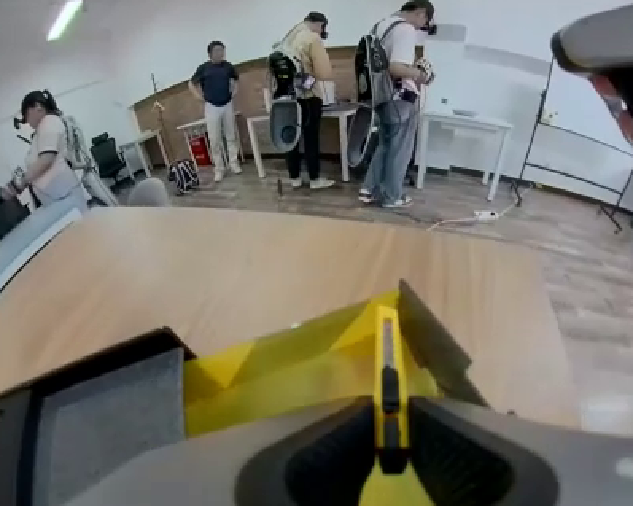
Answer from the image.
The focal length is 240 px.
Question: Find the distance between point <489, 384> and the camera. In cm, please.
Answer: 14.2 cm

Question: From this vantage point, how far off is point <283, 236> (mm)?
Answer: 350 mm

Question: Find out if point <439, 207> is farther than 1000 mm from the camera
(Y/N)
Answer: Y

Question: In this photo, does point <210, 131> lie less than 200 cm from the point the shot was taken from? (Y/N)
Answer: N

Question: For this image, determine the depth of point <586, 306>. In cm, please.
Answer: 85.3 cm

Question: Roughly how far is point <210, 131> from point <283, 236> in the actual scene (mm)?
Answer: 3392 mm

